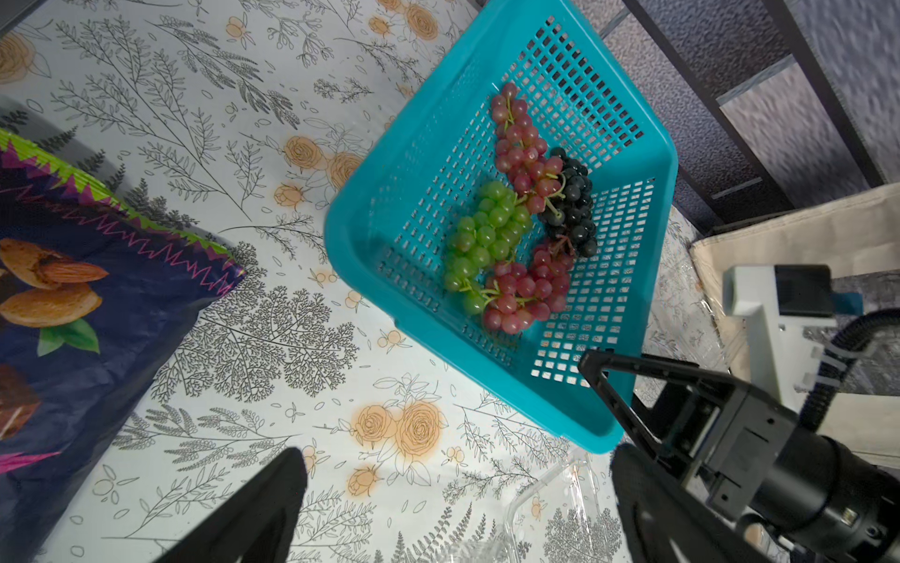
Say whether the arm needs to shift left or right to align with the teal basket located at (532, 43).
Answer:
right
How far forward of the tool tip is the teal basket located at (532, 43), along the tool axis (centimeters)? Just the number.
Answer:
34.5
